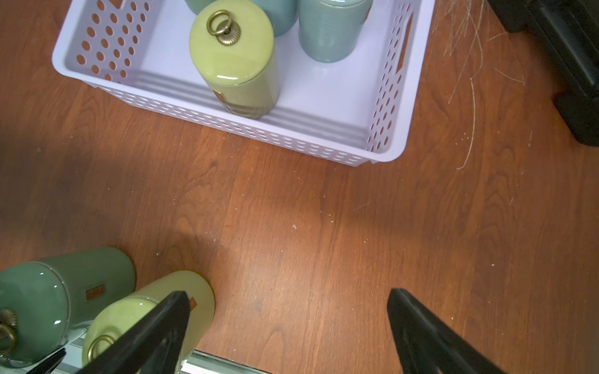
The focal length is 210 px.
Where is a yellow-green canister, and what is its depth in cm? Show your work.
Pixel: (231, 35)
Endpoints: (194, 64), (274, 55)
Size in pixels = √((274 − 194)² + (64 − 55)²) = 81 px
True size ≈ 7.2 cm
Distance from the camera = focal length × true size / size in pixels = 210 × 7.2 / 81 = 18.7 cm
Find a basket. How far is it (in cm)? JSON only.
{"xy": [340, 117], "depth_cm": 26.8}
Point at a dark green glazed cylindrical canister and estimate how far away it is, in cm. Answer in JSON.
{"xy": [57, 291], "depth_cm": 17.4}
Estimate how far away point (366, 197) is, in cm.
25.9
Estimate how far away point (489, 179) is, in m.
0.257
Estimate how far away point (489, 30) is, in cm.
27.7
